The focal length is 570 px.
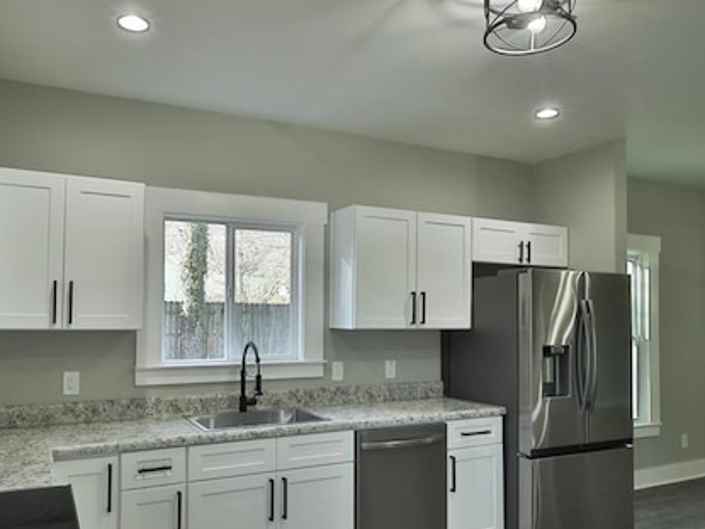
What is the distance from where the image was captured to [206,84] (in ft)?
9.85

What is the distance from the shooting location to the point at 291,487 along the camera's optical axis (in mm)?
2769

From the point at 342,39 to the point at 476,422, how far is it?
2.25m

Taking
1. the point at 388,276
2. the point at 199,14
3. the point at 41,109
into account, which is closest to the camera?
the point at 199,14

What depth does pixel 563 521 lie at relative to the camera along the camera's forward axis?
343 cm

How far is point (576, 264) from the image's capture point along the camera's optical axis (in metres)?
4.26

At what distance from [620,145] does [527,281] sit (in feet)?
4.42

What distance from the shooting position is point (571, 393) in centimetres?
353

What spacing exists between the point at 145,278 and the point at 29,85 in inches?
45.5

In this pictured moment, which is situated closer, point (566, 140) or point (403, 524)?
point (403, 524)

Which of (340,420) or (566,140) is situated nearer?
(340,420)

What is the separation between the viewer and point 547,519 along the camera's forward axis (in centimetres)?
338

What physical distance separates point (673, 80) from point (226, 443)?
2929mm

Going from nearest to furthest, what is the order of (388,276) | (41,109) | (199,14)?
1. (199,14)
2. (41,109)
3. (388,276)

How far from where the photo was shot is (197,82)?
9.77 feet

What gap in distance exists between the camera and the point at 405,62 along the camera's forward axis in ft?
9.31

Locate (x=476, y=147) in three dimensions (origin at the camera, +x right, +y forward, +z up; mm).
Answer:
(877, 4226, 830)

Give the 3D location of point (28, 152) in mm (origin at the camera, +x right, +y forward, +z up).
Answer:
(-1699, 2892, 584)

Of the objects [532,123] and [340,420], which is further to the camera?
[532,123]

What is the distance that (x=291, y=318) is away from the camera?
11.7 feet

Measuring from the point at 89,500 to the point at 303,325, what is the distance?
5.31ft

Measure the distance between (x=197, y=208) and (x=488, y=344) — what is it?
2.01m

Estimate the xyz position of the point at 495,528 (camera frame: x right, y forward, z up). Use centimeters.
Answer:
(86, 342, -160)
